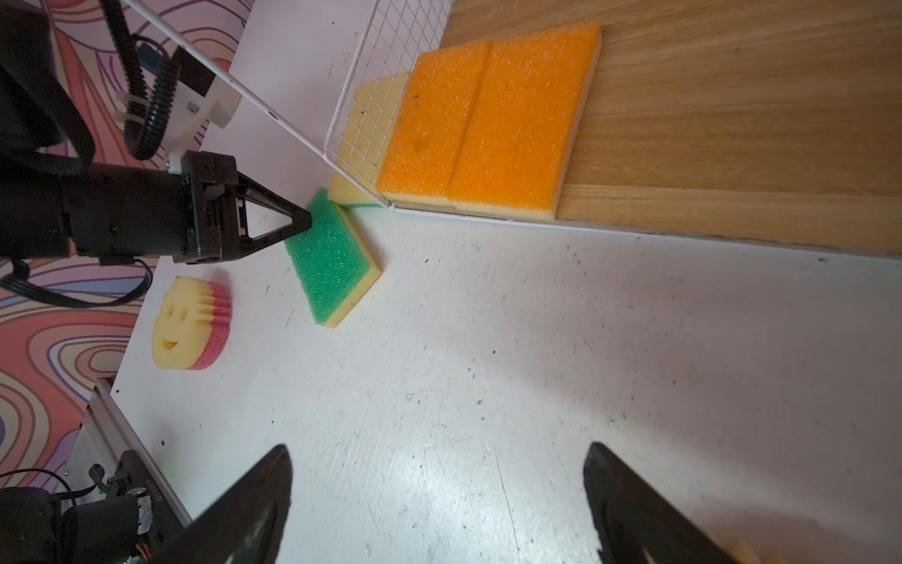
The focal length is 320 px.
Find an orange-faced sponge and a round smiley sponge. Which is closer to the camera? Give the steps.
Orange-faced sponge: pixel (540, 67), depth ≈ 20.4 cm
Round smiley sponge: pixel (192, 322), depth ≈ 34.8 cm
Depths: 20.4 < 34.8
Answer: orange-faced sponge
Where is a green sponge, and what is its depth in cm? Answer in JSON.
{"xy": [333, 261], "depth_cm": 28.4}
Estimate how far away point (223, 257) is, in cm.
23.6
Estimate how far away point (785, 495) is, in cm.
13.3
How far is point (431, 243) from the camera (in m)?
0.256
